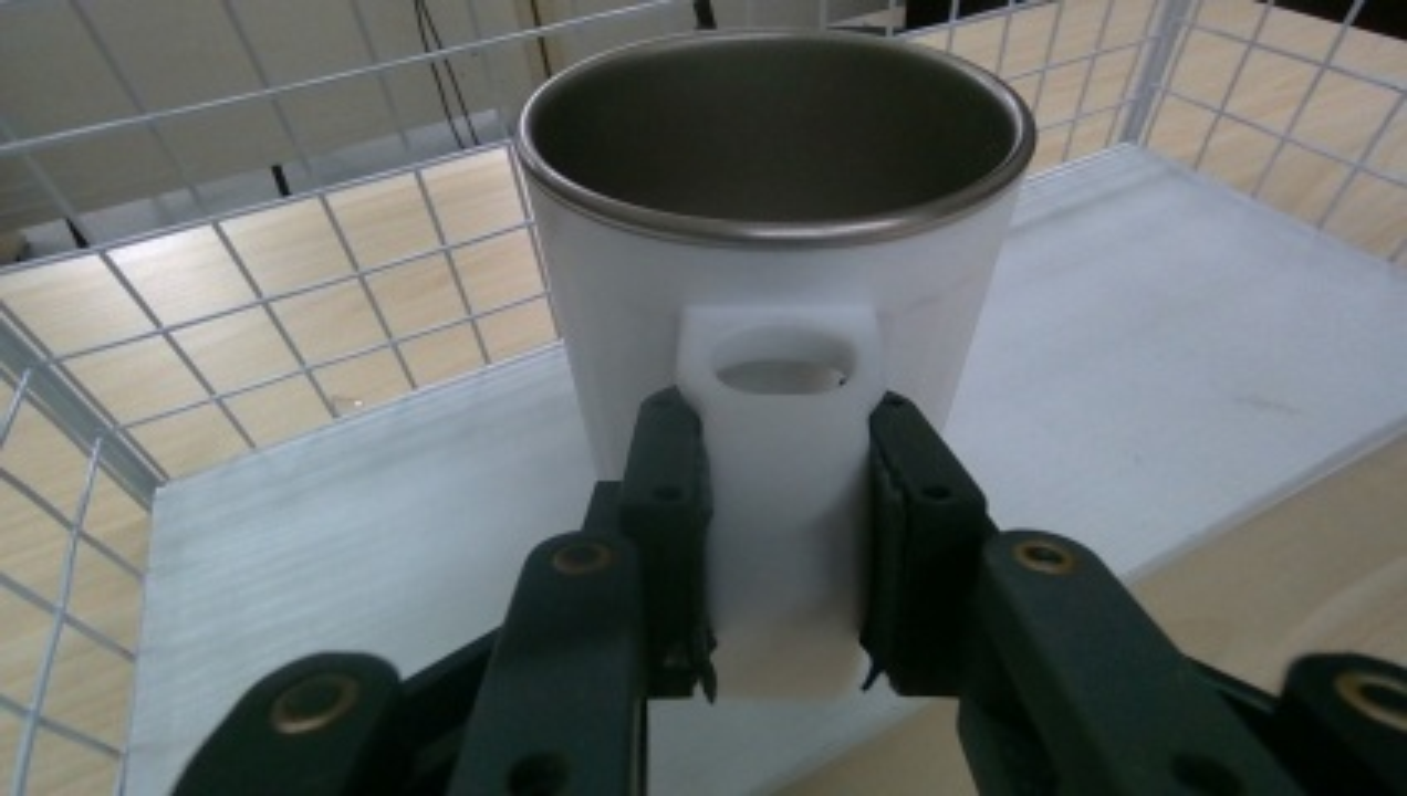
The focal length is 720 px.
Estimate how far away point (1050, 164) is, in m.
0.331
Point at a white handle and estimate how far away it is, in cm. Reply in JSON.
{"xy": [778, 366], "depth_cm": 10.2}
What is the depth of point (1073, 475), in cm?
19.0
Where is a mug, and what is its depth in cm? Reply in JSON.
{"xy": [774, 170], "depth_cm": 18.8}
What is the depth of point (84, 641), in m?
0.193
